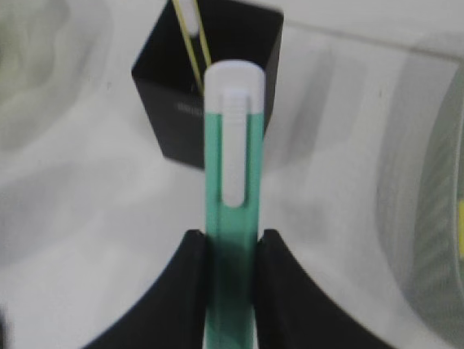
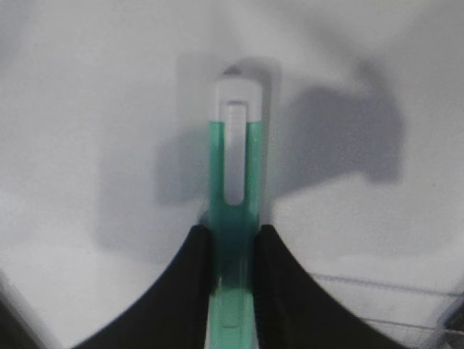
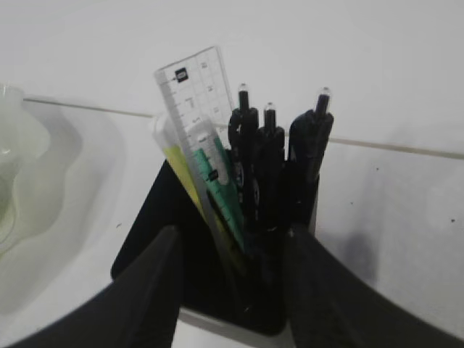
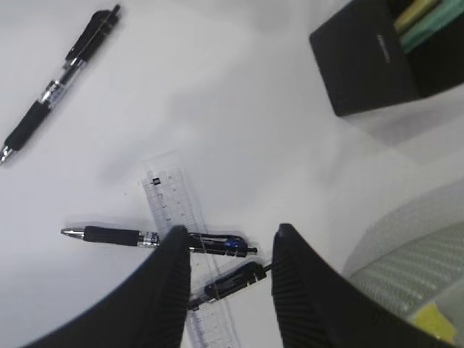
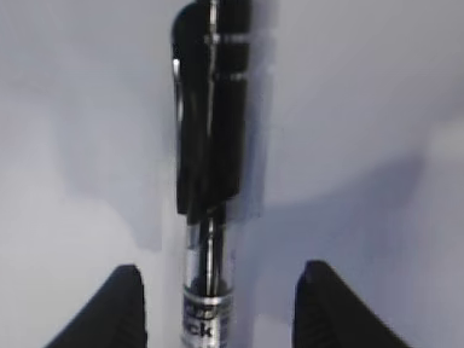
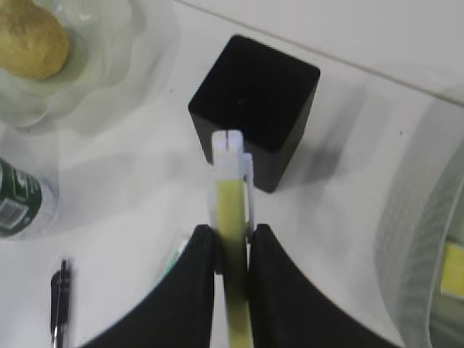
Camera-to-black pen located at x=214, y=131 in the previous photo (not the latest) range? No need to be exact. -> The black pen located at x=214, y=131 in the previous photo (not the latest) sits about 12 centimeters away.
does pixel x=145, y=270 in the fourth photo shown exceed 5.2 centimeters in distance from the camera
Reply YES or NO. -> YES
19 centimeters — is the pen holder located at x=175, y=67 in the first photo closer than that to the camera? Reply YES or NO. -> NO
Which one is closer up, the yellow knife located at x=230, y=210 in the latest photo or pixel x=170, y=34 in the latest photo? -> The yellow knife located at x=230, y=210 in the latest photo, by the look of it.
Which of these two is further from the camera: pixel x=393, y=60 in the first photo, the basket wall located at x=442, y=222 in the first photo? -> Farther: pixel x=393, y=60 in the first photo
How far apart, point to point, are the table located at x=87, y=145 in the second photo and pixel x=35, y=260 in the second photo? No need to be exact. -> About 5 centimeters apart.
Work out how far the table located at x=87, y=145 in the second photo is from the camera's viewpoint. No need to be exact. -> It's about 11 centimeters away.
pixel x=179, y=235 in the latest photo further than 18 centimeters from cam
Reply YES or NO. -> YES
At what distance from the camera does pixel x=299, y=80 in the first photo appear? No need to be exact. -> I'd say 35 centimeters.
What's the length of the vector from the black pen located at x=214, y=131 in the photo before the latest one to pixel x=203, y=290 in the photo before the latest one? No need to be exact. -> 4 centimeters or so.
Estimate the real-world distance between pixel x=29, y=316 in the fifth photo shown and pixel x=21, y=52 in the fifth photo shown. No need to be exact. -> About 7 centimeters.
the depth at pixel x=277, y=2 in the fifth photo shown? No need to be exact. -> Depth: 12 centimeters.
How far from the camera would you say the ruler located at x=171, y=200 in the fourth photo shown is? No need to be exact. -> About 28 centimeters.
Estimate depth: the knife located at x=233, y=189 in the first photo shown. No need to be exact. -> Maybe 10 centimeters.
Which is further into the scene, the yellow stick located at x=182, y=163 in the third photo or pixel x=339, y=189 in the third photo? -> The farther one is pixel x=339, y=189 in the third photo.
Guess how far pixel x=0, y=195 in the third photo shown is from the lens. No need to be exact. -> It's 31 centimeters away.
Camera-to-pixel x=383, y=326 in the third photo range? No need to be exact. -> I'd say 7 centimeters.
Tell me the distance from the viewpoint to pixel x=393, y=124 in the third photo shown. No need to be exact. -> Depth: 28 centimeters.
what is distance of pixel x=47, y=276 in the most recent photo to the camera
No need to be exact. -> It's about 32 centimeters away.
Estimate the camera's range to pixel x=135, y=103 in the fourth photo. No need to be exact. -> I'd estimate 28 centimeters.
